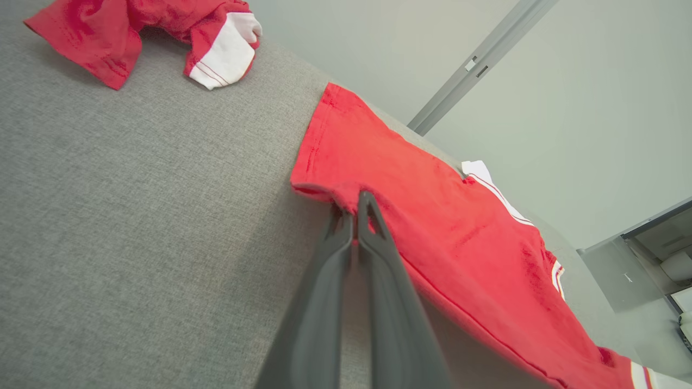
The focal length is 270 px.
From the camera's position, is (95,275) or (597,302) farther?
(597,302)

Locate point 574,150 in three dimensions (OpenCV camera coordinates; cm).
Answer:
(73.4, -14.1, 83.1)

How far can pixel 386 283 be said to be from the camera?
6.8 cm

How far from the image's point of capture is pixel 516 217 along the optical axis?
45.0 centimetres

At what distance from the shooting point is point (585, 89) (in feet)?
2.295

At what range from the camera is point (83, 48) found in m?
0.174

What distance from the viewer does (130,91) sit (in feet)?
0.637

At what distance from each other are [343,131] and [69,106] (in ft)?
0.755

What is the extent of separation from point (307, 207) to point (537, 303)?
31.6 centimetres

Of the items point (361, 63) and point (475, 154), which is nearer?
point (361, 63)

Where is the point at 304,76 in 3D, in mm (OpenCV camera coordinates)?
(-56, -161, 357)

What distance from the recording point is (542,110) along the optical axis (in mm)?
751

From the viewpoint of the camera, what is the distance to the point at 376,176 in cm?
29.4

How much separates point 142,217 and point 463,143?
87.4 centimetres

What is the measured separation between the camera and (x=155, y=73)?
21.7 cm

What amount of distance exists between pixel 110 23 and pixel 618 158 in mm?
1256

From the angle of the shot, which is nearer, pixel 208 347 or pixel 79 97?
pixel 208 347

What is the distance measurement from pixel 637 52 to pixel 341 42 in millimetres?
761

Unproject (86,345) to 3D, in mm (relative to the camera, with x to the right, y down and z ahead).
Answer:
(-119, 70, 117)

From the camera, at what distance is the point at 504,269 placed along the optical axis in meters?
0.329

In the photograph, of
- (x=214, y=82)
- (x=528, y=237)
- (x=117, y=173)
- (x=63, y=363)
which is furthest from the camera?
(x=528, y=237)

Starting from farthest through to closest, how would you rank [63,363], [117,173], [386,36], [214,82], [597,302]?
1. [386,36]
2. [597,302]
3. [214,82]
4. [117,173]
5. [63,363]

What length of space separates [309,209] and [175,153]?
10.5 cm
